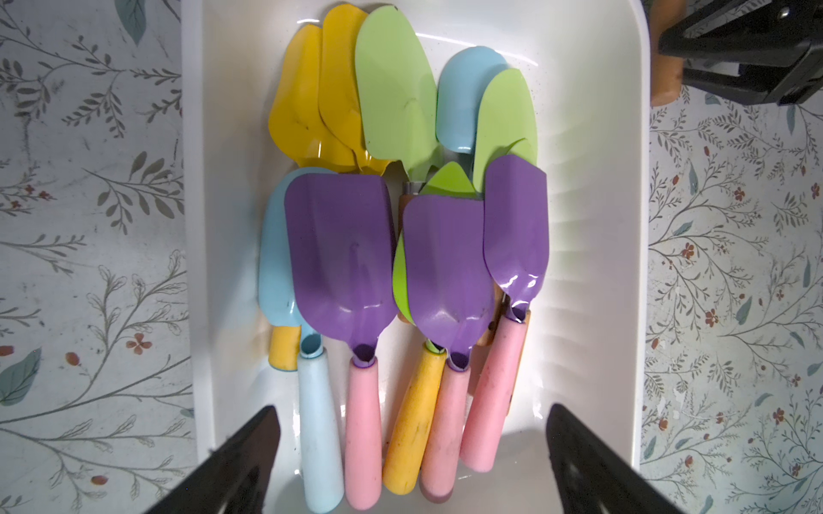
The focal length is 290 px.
> Estimate how much forward motion is left before the fingertips draw level with the pink handle at [364, 429]. Roughly is fine.
5 cm
> How far should the hand move laterally to line up with the pink handle at [364, 429]? Roughly is fine.
3 cm left
> What lateral offset do the fingertips have to make up to be aligned with the purple shovel at [515, 229]? Roughly is fine.
7 cm right
